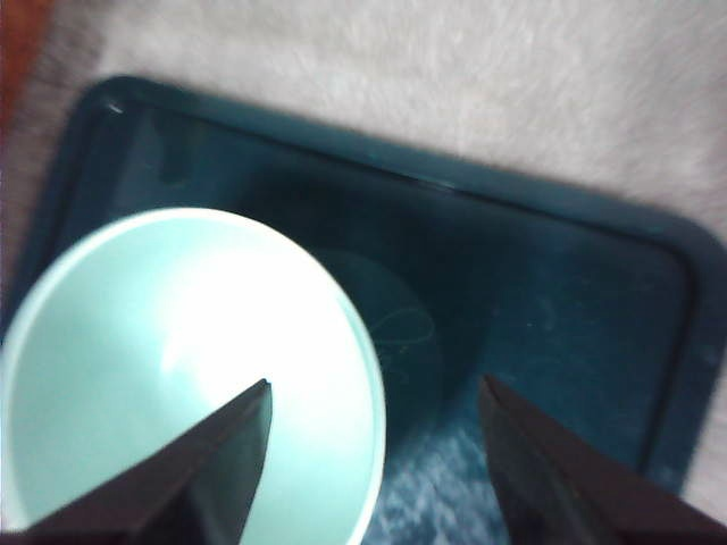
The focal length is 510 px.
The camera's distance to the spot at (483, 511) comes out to 6.9 inches.
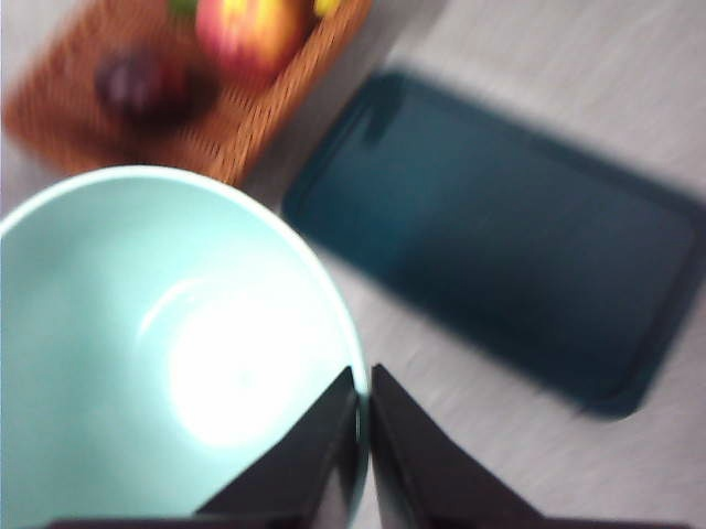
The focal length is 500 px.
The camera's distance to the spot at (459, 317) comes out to 12.6 inches.
